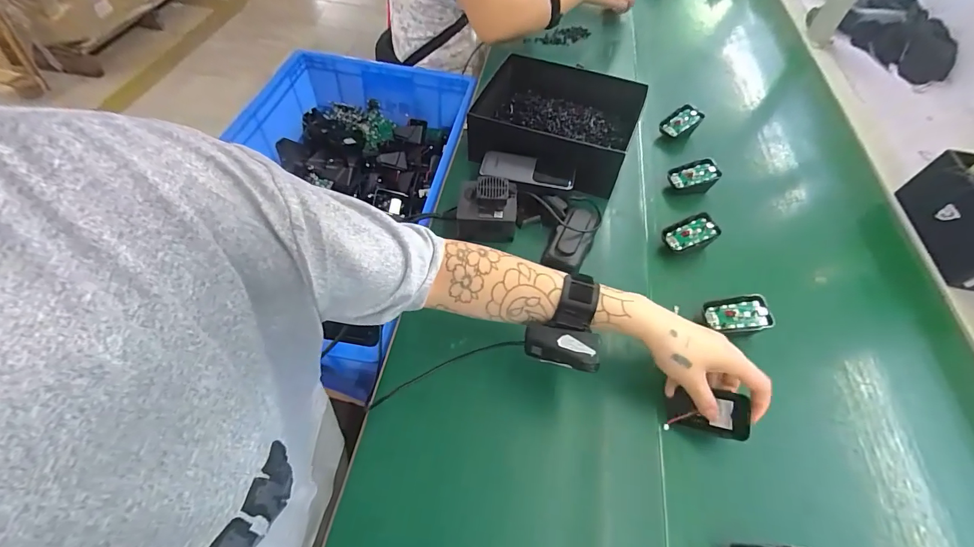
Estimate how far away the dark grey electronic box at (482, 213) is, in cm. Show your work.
Edge pixels: (485, 176), (485, 243)
Actual span ~ 8.9 cm
Span in the image = 243 - 176 = 67 px
Focal length ~ 410 px
Depth = focal length * actual span / span in the image = 410 * 8.9 / 67 = 54.5 cm
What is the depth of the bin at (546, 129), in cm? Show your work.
Edge pixels: (471, 106), (628, 144)
Actual span ~ 24.9 cm
Span in the image = sqrt((628 - 471)**2 + (144 - 106)**2) = 162 px
Depth = focal length * actual span / span in the image = 410 * 24.9 / 162 = 63.0 cm
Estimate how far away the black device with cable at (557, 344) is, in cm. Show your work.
Edge pixels: (524, 341), (598, 353)
Actual span ~ 7.1 cm
Span in the image = sqrt((598 - 524)**2 + (353 - 341)**2) = 75 px
Depth = focal length * actual span / span in the image = 410 * 7.1 / 75 = 38.8 cm
